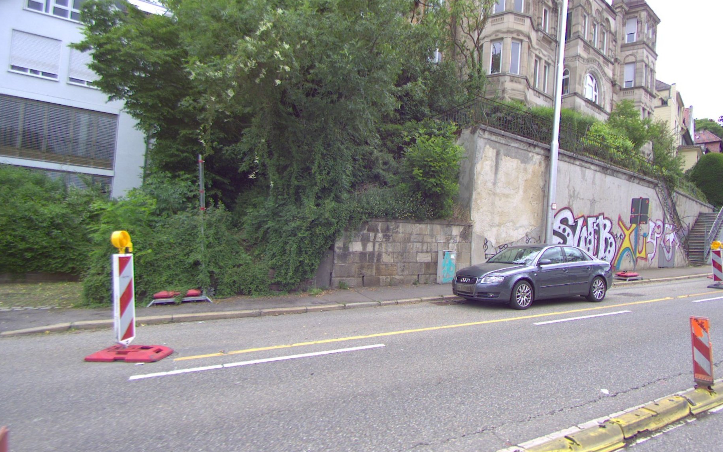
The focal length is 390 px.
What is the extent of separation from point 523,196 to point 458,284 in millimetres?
6433

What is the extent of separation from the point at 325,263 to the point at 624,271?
11471 millimetres

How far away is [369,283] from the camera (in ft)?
35.1

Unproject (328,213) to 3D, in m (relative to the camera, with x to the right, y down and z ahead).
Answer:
(-0.83, -0.30, 10.06)

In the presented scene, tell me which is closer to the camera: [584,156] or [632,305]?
[632,305]

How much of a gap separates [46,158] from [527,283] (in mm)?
20531

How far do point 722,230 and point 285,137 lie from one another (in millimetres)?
31167

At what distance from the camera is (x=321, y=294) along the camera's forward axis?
30.4 ft

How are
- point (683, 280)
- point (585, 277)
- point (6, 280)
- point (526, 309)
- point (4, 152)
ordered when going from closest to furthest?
point (526, 309), point (585, 277), point (6, 280), point (683, 280), point (4, 152)

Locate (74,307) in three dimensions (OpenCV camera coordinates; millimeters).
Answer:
(-5482, 1501, 7570)

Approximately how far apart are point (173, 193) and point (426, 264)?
306 inches

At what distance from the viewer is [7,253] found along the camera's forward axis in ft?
37.1

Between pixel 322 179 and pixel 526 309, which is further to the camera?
pixel 322 179

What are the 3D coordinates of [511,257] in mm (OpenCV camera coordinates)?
(4056, 836, 10507)

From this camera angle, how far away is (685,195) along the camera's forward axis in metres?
25.7

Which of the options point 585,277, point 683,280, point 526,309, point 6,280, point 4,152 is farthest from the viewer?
point 4,152

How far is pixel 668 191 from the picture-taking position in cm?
2356

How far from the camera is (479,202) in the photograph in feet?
41.3

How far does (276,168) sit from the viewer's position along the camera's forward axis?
10904 mm

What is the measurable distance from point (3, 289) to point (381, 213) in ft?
30.8

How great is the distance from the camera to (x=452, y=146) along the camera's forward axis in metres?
11.1

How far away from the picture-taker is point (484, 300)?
9316mm

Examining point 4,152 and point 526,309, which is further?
point 4,152
